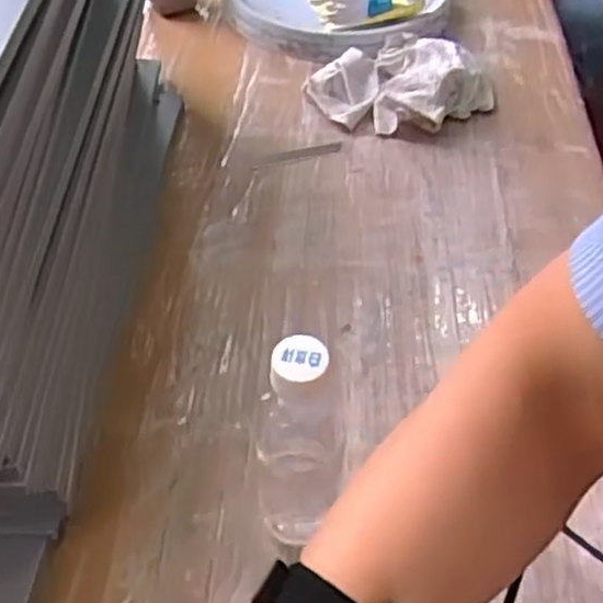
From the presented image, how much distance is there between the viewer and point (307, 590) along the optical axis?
1.123 ft

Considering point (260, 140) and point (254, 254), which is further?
point (260, 140)

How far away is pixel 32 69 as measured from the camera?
0.533 meters

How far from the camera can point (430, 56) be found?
0.901 metres

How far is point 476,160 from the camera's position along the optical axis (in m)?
0.859

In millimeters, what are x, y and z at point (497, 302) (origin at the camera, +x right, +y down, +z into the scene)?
(175, 0, 719)

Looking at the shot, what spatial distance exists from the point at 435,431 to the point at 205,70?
724 mm

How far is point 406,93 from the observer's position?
866 millimetres

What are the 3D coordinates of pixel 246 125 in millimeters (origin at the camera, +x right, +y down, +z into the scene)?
(-63, -199, 891)

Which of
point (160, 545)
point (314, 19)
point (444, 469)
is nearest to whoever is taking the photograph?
point (444, 469)

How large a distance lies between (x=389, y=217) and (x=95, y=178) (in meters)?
0.288

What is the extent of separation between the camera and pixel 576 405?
0.340 metres

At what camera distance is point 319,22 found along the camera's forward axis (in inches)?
39.32

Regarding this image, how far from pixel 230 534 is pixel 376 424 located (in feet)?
0.463

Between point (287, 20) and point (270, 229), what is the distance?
1.241 ft

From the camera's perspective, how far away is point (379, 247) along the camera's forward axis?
30.07 inches

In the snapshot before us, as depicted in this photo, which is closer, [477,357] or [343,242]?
[477,357]

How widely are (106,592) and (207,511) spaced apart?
0.273 ft

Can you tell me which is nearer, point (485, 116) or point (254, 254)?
point (254, 254)

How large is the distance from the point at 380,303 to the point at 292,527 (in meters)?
0.244

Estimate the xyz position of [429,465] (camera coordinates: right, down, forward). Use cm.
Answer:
(5.4, 6.9, 34.4)

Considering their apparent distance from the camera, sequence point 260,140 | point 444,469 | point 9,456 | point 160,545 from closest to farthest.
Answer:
point 444,469 < point 9,456 < point 160,545 < point 260,140

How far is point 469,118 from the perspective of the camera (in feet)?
2.927
